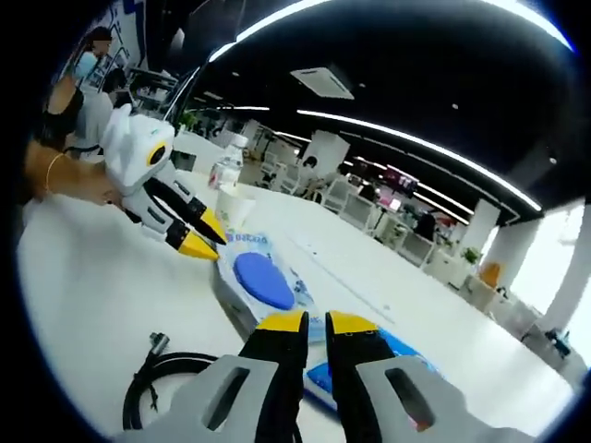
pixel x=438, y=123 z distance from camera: 263.7 cm.
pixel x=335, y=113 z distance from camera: 444.3 cm.
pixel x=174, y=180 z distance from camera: 19.0 cm.
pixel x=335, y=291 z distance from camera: 33.5 cm.
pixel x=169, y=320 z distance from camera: 13.1 cm.
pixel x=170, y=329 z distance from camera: 12.4 cm.
